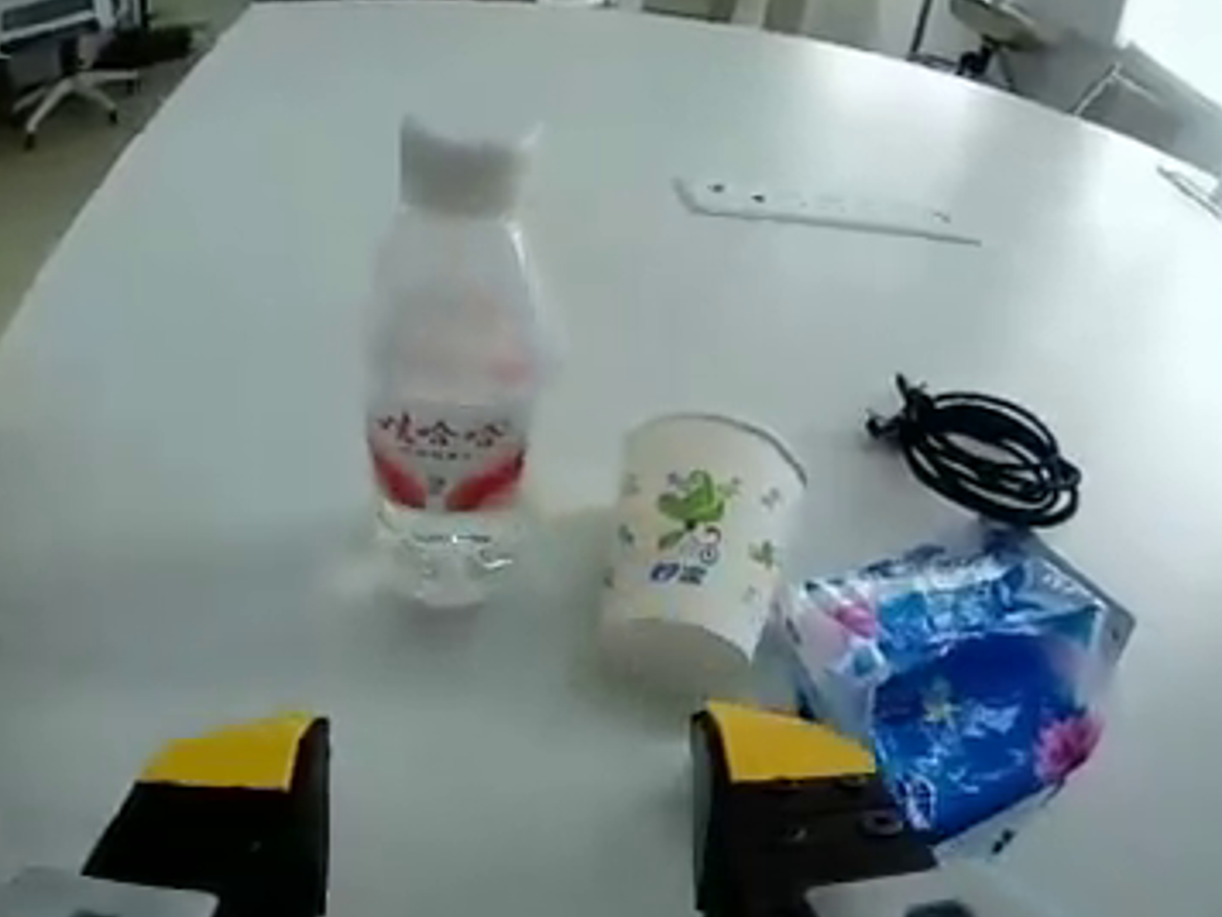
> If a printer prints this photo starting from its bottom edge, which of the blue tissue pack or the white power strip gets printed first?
the blue tissue pack
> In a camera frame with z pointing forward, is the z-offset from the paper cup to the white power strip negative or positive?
positive
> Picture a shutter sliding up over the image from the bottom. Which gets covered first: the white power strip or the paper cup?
the paper cup
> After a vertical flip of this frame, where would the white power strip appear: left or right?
right
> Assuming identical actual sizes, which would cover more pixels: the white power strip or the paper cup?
the paper cup
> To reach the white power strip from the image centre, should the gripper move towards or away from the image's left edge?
away from
